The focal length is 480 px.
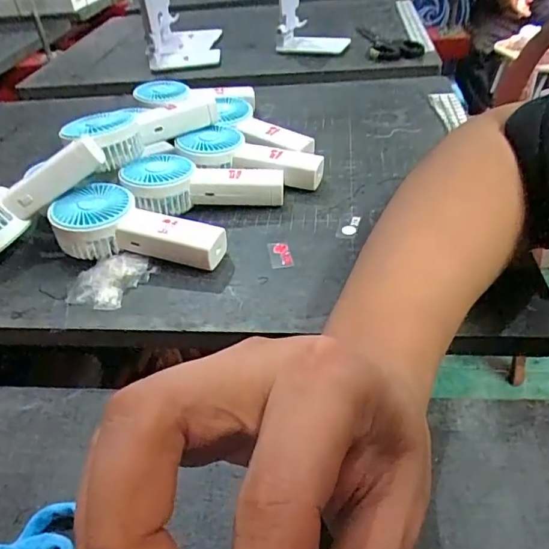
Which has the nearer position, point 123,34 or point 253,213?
point 253,213

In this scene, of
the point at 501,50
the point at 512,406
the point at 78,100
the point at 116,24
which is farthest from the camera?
the point at 501,50

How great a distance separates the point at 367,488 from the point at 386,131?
432 mm

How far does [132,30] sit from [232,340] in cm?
81.6

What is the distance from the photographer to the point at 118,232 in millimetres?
361

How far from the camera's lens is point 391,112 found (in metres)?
0.541

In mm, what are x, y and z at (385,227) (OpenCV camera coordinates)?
(66, -28, 283)

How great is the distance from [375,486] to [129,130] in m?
0.353

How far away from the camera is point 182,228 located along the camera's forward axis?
1.176 ft

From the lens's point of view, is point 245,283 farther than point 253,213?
No

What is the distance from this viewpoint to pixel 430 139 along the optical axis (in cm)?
49.5

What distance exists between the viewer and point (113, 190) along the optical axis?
0.389m

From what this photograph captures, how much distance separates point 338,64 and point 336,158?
0.307 m

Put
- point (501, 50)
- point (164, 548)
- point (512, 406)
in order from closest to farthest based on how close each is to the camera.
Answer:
1. point (164, 548)
2. point (512, 406)
3. point (501, 50)

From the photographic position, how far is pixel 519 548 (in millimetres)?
200

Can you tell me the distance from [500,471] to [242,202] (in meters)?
0.276

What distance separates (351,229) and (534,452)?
0.664ft

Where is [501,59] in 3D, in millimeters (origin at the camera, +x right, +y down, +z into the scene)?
(957, -906, 2010)

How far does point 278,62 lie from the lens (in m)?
0.736

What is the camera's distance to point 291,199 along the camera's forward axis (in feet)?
1.376

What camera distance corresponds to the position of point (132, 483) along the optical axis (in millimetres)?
100

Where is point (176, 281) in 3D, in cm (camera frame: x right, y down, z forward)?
(-7.2, 0.5, 35.2)

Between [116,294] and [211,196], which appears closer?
[116,294]
